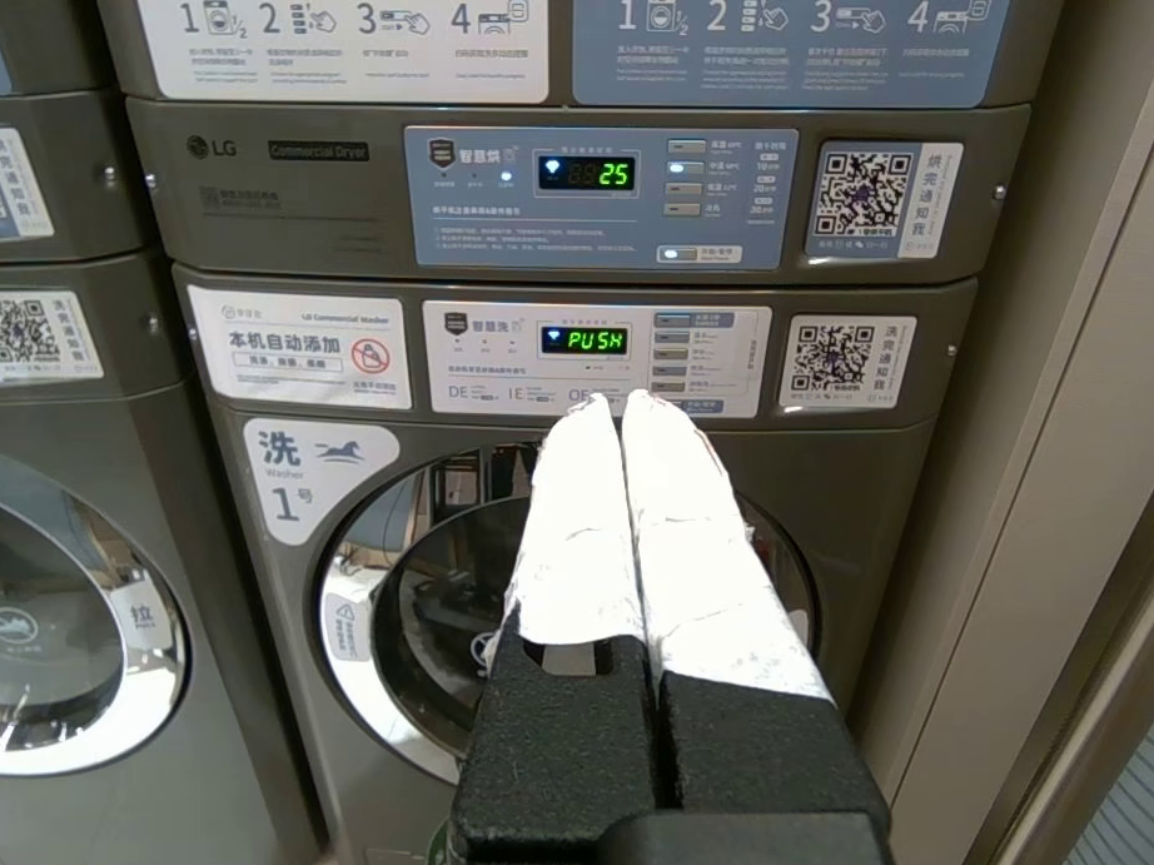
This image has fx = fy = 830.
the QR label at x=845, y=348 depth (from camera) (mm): 683
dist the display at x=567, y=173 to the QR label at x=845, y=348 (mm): 272
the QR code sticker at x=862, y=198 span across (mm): 66
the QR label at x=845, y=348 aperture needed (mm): 104
